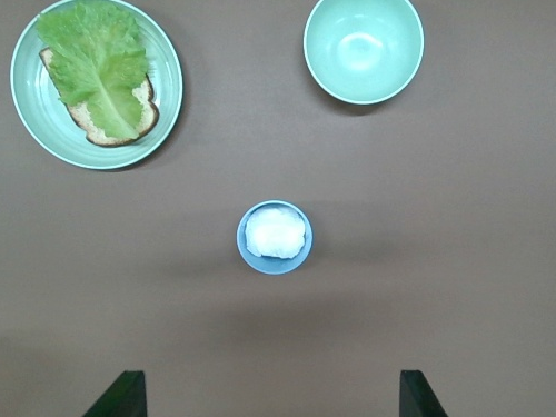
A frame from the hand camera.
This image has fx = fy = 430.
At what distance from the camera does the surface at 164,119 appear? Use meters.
~0.53 m

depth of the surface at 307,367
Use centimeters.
~57 cm

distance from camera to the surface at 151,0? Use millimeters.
~531 mm

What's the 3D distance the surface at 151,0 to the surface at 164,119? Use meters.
~0.14 m

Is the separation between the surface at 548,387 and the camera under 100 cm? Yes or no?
yes

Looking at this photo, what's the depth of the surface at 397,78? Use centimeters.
~50 cm

